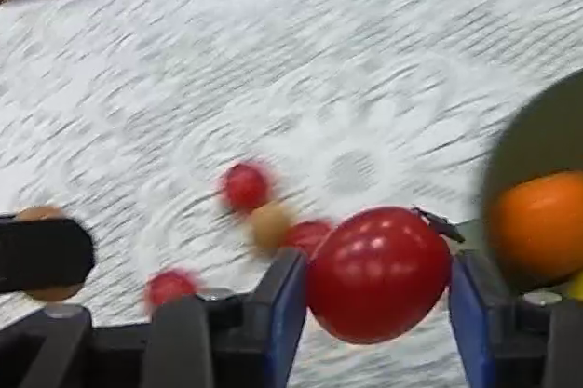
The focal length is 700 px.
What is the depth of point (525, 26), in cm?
50.2
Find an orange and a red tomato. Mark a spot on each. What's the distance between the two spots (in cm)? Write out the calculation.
Orange: at (548, 223), depth ~ 24.9 cm
Red tomato: at (377, 274), depth ~ 13.2 cm
Difference in the image plane ~ 6.3 cm
Depth difference = 24.9 - 13.2 = 11.7 cm
Distance = sqrt(difference in the image plane**2 + depth difference**2) = sqrt(6.3**2 + 11.7**2) = 13.3 cm
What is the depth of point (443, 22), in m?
0.523
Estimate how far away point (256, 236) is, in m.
0.345
